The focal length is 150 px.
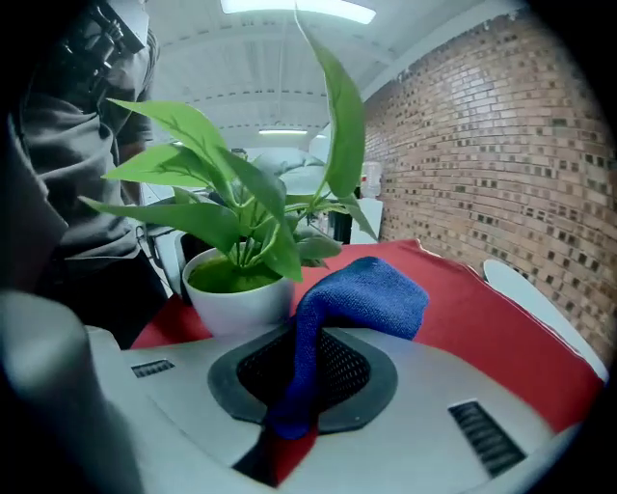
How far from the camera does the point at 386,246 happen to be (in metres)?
0.418

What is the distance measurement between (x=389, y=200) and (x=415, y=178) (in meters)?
0.484

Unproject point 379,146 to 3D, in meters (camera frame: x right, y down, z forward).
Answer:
(1.100, -1.523, 1.788)

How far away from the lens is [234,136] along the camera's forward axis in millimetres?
4083

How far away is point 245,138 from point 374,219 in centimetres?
526.1

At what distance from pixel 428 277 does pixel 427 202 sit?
4.785 feet

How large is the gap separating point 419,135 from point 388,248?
66.57 inches

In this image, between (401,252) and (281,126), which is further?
(281,126)

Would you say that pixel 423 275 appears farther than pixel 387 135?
No

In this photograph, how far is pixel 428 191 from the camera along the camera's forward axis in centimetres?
116.5

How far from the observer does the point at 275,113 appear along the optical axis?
3179mm

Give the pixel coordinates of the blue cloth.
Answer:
[362,294]

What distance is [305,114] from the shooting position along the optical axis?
3.271 metres

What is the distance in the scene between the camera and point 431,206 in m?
1.159

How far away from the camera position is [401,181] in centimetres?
151.0

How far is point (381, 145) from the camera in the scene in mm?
1741

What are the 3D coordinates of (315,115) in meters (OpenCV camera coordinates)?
(0.288, -3.763, 3.297)
